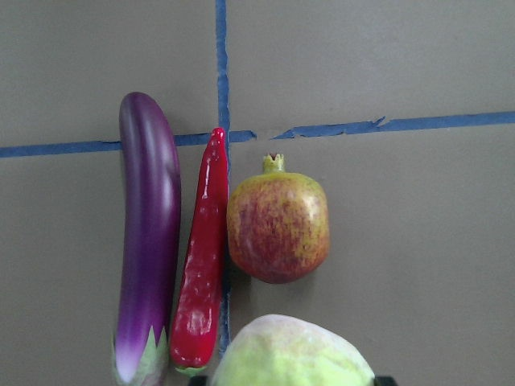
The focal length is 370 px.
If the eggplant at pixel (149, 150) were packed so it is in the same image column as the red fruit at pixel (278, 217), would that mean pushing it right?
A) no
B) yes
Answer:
B
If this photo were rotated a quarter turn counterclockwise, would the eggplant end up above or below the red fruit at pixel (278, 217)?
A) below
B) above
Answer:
A
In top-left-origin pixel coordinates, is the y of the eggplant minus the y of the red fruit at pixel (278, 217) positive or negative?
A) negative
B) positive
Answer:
A
